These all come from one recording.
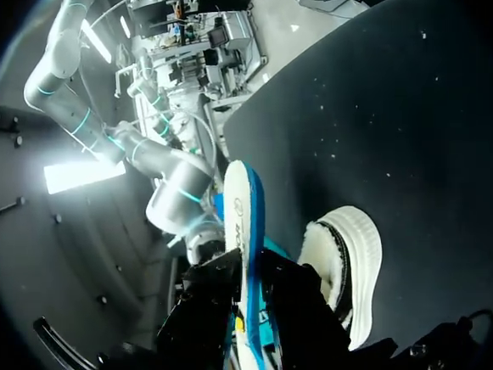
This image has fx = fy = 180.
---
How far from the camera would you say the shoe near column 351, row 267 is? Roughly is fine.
roughly 13 cm
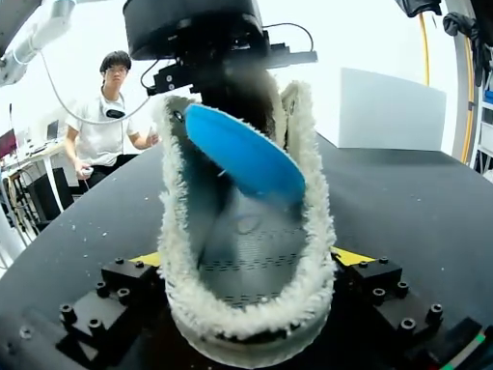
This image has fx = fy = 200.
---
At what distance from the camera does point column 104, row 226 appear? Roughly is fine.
roughly 16 cm
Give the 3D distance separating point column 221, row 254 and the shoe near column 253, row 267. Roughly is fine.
roughly 2 cm
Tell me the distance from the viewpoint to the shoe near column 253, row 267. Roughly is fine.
roughly 10 cm
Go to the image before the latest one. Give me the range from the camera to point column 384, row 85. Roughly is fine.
roughly 8 cm
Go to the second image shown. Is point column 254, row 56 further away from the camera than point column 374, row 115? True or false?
false
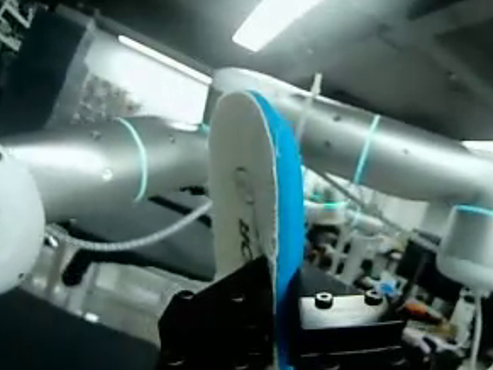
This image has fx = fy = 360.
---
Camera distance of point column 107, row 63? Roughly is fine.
roughly 429 cm
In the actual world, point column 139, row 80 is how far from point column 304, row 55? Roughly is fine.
roughly 218 cm
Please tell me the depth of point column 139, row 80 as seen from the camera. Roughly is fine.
roughly 443 cm
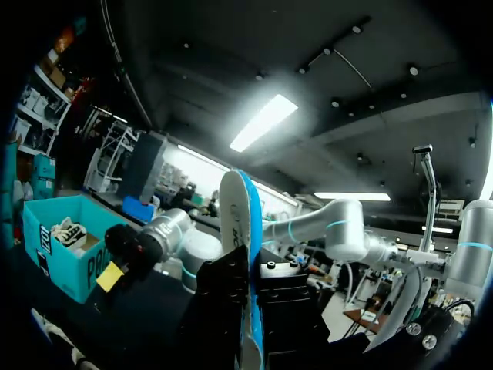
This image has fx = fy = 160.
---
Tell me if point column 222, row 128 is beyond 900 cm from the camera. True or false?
false
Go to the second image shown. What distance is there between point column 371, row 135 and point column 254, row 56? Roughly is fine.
roughly 29 cm
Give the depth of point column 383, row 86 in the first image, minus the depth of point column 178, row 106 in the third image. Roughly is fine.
-454 cm
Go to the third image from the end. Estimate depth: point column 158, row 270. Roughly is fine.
roughly 8 cm
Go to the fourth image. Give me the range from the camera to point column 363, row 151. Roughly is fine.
roughly 237 cm
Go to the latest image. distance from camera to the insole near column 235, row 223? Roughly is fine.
roughly 12 cm
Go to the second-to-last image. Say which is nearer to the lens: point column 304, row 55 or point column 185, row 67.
point column 304, row 55
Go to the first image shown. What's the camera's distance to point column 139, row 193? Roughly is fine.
roughly 423 cm
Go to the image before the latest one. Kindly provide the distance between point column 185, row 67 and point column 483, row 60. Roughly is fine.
roughly 353 cm
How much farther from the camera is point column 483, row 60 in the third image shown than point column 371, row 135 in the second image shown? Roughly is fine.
215 cm
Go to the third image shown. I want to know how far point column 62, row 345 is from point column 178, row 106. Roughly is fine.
roughly 433 cm
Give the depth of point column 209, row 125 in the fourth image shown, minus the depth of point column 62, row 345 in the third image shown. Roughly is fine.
307 cm
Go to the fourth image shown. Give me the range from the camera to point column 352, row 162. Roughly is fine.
roughly 279 cm
